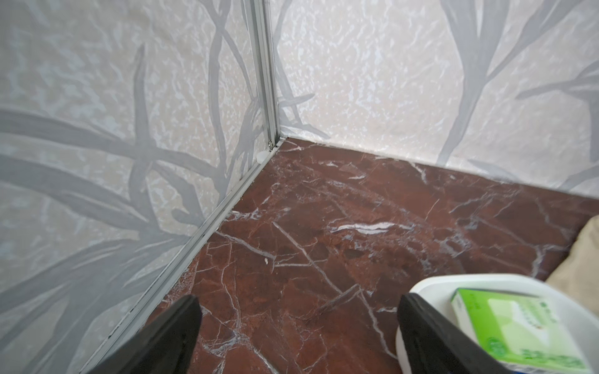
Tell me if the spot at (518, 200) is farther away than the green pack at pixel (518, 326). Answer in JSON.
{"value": true}
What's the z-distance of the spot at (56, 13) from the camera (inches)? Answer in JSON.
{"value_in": 7.0}
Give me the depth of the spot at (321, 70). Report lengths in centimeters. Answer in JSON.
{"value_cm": 43.0}
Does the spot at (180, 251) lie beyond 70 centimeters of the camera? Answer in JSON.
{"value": false}
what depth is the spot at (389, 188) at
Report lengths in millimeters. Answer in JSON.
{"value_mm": 379}
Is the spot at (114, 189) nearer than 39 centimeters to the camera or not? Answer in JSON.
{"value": true}
